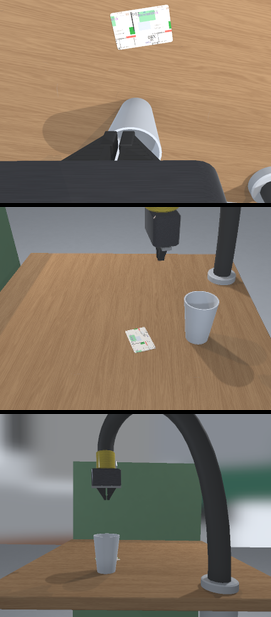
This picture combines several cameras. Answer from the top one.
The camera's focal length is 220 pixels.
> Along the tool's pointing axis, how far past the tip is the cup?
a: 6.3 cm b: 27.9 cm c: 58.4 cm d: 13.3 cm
d
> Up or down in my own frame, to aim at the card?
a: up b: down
a
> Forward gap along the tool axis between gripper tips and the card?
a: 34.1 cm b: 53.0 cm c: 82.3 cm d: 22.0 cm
d
